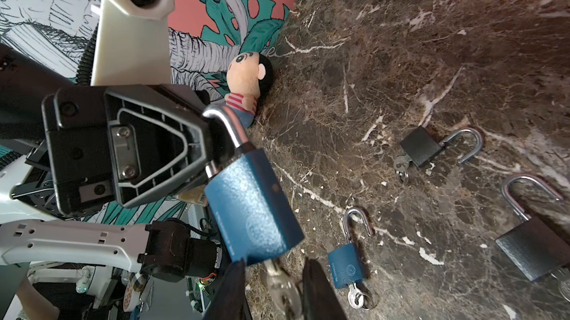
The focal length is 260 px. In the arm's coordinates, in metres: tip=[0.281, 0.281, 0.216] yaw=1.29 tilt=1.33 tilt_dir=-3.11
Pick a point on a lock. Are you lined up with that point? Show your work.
Lock: at (260, 229)
Going straight down, the gripper lands at: (474, 316)
Offset right in the picture ~ 0.012 m, ignoring height (the point only appears left of the landing spot because of the viewpoint)
Offset up in the picture ~ 0.009 m
Picture right, in the arm's axes = (cos(yaw), sin(yaw)) = (cos(1.29), sin(1.29)) = (0.277, 0.961)
Picture up, in the arm's axes = (-sin(yaw), cos(yaw)) = (-0.961, 0.277)
Move = offset right * picture right + offset up * picture up = 0.012 * (0.277, 0.961) + 0.009 * (-0.961, 0.277) = (-0.005, 0.014) m
Goal = tip + move = (0.281, 0.281) + (-0.005, 0.014) = (0.276, 0.295) m
Distance to move = sqrt((-0.005)**2 + 0.014**2) = 0.015 m
Lined up (within 0.02 m)? 0.015 < 0.02, so yes
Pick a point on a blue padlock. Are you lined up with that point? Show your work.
Blue padlock: at (346, 263)
Going straight down, the gripper lands at: (474, 316)
Offset right in the picture ~ -0.098 m
Offset up in the picture ~ 0.052 m
Picture right, in the arm's axes = (cos(yaw), sin(yaw)) = (cos(1.29), sin(1.29)) = (0.277, 0.961)
Picture up, in the arm's axes = (-sin(yaw), cos(yaw)) = (-0.961, 0.277)
Move = offset right * picture right + offset up * picture up = -0.098 * (0.277, 0.961) + 0.052 * (-0.961, 0.277) = (-0.077, -0.080) m
Goal = tip + move = (0.281, 0.281) + (-0.077, -0.080) = (0.204, 0.201) m
Distance to move = sqrt((-0.077)**2 + (-0.080)**2) = 0.111 m
Lined up (within 0.02 m)? 0.111 >= 0.02, so no
